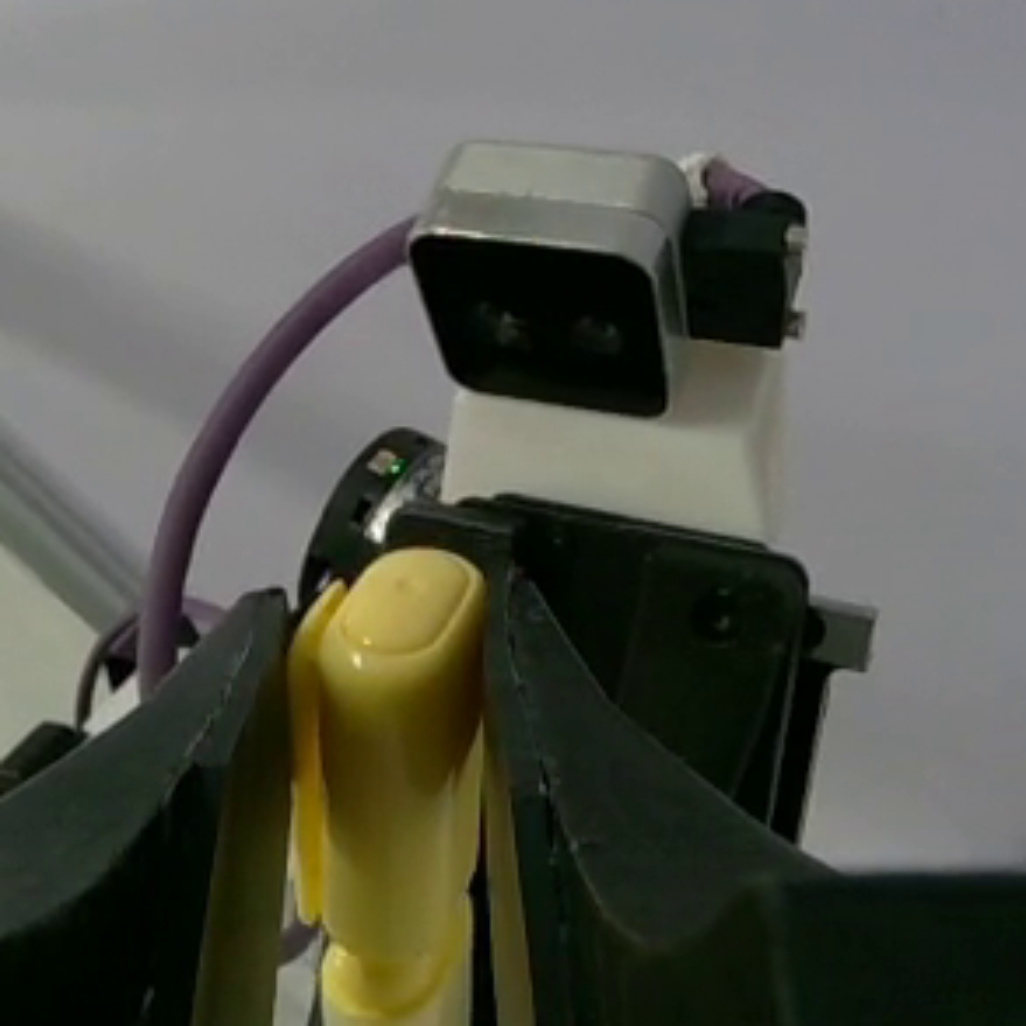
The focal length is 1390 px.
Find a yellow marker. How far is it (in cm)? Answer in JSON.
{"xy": [383, 667], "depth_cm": 12.8}
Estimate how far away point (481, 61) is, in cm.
63.3
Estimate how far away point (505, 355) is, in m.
0.227
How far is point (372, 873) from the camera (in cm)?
13.8
